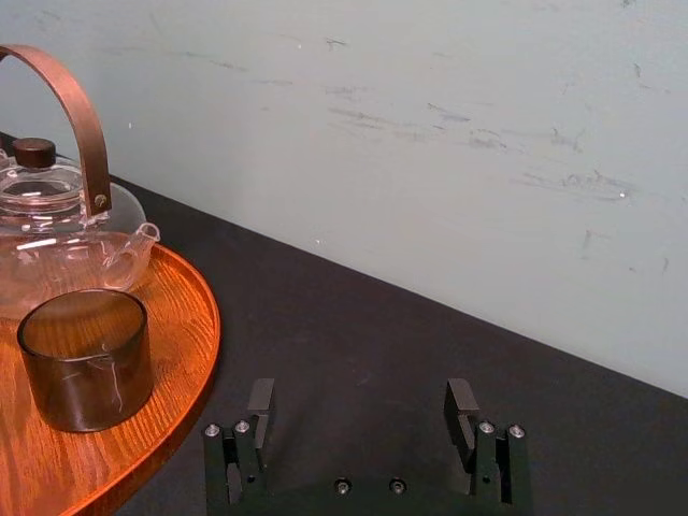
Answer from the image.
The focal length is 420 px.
A straight line from the tray at <177, 344> to point <511, 317> would be 312 mm long.
Seen from the camera, of the tray at <177, 344> and point <146, 142> the further one is point <146, 142>.
As the crow flies, point <342, 204> to point <77, 142> is 250 mm.
From the look of it, point <511, 317> is 425 mm from the camera.
Along the camera's viewing axis, point <124, 17> is 478 mm out.
In this image, the depth of point <503, 33> is roughly 336 mm.
Point <31, 441> lies at a distance from point <146, 142> of about 401 mm.
